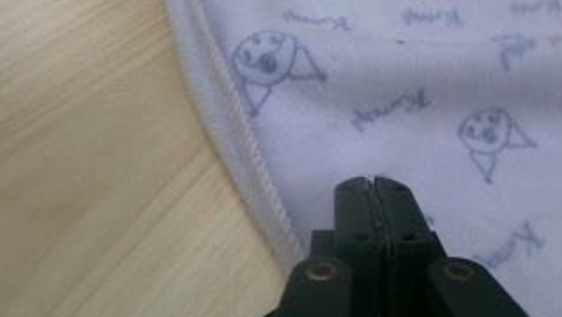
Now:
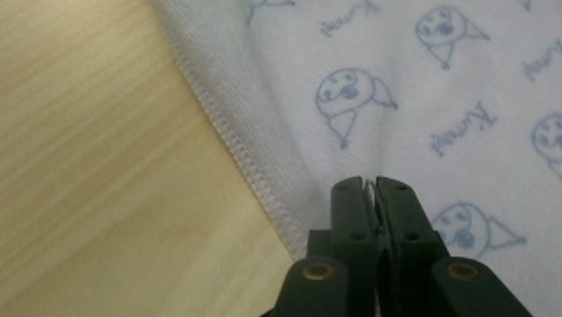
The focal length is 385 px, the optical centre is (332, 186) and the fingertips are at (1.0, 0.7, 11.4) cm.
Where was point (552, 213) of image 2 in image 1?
[467, 198]
